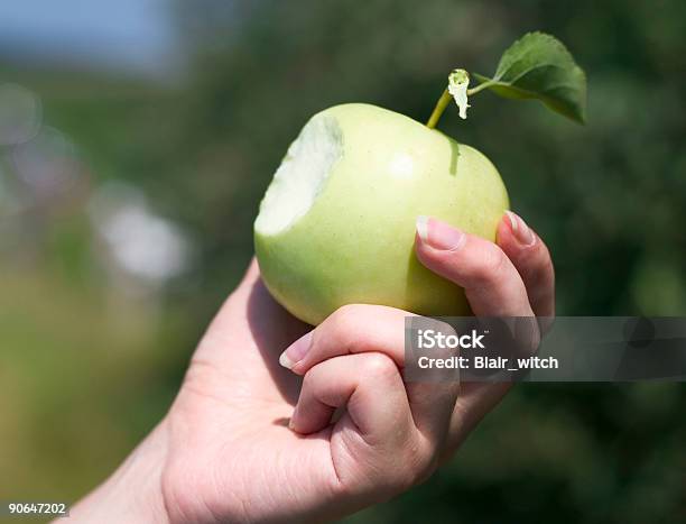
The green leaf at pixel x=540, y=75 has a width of 0.7 in.
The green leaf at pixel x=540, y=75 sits 15.5 in from the camera.
